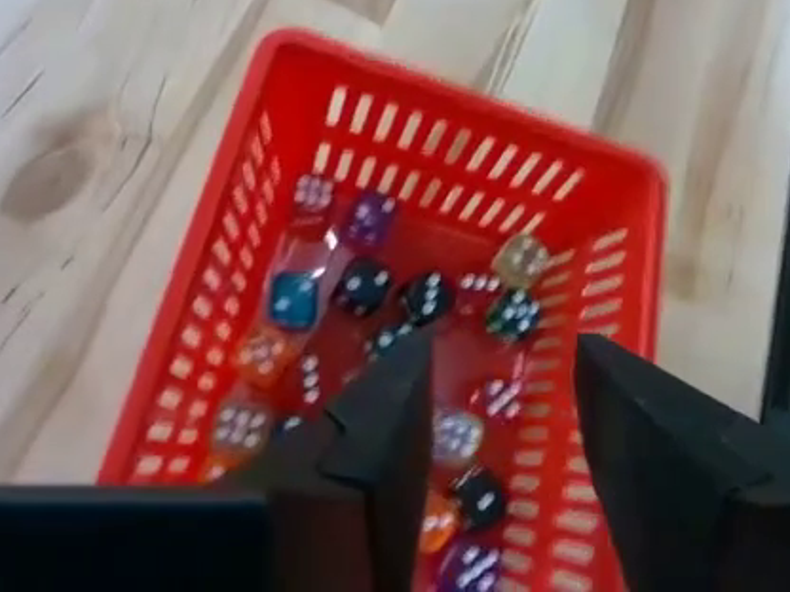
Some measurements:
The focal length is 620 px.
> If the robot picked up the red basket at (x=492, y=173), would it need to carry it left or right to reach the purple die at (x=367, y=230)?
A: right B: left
B
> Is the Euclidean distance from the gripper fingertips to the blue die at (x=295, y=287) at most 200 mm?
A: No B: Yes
B
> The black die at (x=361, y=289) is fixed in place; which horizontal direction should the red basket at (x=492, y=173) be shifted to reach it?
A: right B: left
B
